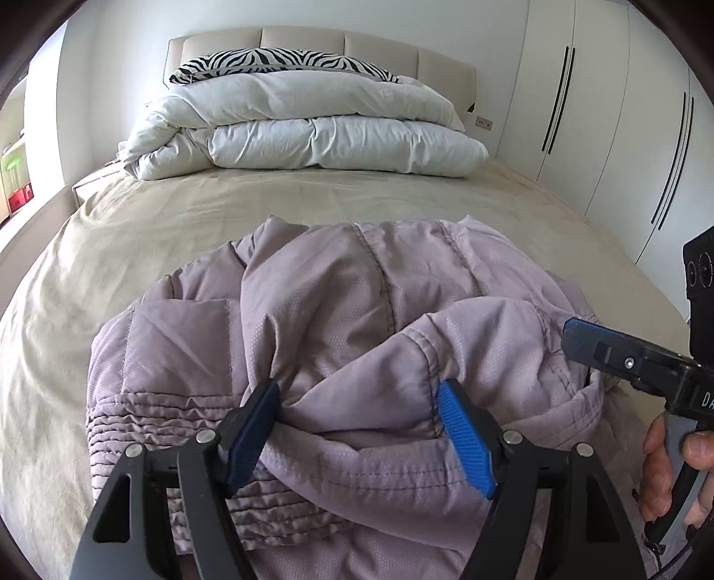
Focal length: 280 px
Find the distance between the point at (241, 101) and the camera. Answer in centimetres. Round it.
about 44 centimetres
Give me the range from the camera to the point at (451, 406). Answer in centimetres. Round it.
about 10 centimetres
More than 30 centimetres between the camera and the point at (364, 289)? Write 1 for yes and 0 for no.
0
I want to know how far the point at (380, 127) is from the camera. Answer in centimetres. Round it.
about 56 centimetres
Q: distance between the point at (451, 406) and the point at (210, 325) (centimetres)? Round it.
about 14 centimetres
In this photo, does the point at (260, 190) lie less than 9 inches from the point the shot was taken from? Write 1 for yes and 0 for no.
0
